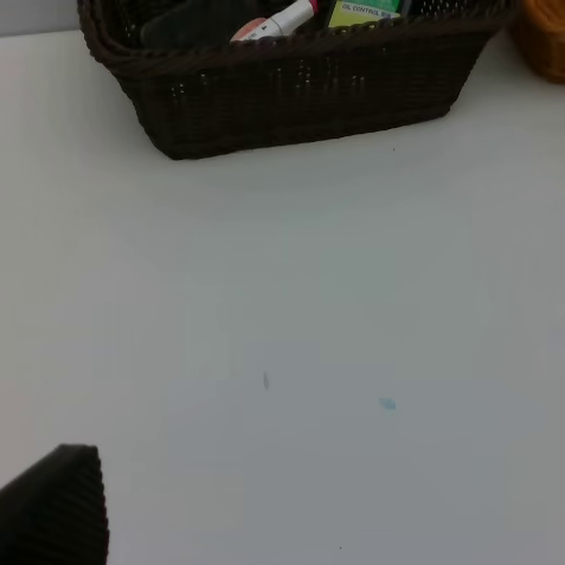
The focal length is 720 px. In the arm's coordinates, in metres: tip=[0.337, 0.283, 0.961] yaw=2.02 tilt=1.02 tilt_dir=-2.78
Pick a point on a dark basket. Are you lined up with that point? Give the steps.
Dark basket: at (297, 89)
Spot straight below the gripper: below the image
Error right in the image ≈ 0.010 m
Error up in the image ≈ 0.354 m
Image right, in the arm's axes = (cos(yaw), sin(yaw)) = (cos(2.02), sin(2.02)) = (-0.434, 0.901)
Image up, in the arm's axes = (-sin(yaw), cos(yaw)) = (-0.901, -0.434)
Move = error right × image right + error up × image up = 0.010 × (-0.434, 0.901) + 0.354 × (-0.901, -0.434) = (-0.323, -0.145) m
New position = tip + move = (0.337, 0.283) + (-0.323, -0.145) = (0.014, 0.138) m
Distance to move = √((-0.323)² + (-0.145)²) = 0.354 m
Lined up (within 0.02 m)? 0.354 ≥ 0.02, so no
